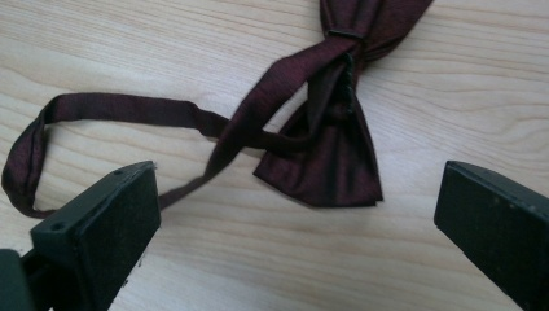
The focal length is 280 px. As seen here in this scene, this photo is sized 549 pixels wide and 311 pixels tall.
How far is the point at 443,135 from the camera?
135mm

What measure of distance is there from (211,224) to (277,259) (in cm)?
3.6

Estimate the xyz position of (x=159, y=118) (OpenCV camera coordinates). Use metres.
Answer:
(-0.058, -0.019, 0.144)

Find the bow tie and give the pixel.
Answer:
[337, 148]

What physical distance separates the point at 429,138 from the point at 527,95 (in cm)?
5.1

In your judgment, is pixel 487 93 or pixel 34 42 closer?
pixel 487 93

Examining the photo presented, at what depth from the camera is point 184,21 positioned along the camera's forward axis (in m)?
0.150

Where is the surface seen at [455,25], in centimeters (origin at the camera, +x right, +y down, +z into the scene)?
(9.1, -6.6, 14.0)

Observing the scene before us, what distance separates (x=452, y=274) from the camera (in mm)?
128

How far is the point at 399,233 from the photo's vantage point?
132 millimetres

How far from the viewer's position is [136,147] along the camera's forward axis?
0.476ft

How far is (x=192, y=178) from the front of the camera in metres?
0.141

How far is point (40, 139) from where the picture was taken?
0.476 ft

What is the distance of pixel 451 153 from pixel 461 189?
0.062 meters

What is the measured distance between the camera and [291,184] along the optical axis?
13.2 cm

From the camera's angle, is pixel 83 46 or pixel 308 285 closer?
pixel 308 285

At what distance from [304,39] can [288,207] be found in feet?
0.282
